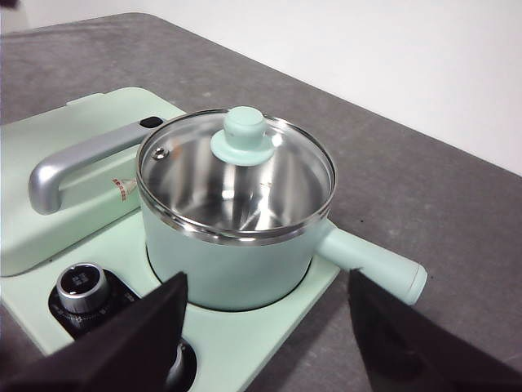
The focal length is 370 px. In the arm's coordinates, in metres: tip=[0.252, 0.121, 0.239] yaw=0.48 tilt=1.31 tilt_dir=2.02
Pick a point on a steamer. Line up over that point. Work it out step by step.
Steamer: pixel (236, 260)
Where the gripper would land: below the picture
Error right in the picture ≈ -0.012 m
Error up in the picture ≈ 0.094 m
Picture right, in the arm's axes = (cos(yaw), sin(yaw)) = (cos(0.48), sin(0.48)) = (0.887, 0.462)
Picture up, in the arm's axes = (-sin(yaw), cos(yaw)) = (-0.462, 0.887)
Move = error right × picture right + error up × picture up = -0.012 × (0.887, 0.462) + 0.094 × (-0.462, 0.887) = (-0.054, 0.078) m
Target = tip + move = (0.252, 0.121) + (-0.054, 0.078) = (0.198, 0.199) m
Length of the move = √((-0.054)² + 0.078²) = 0.095 m
Lined up before the move (within 0.02 m)? 0.095 ≥ 0.02, so no
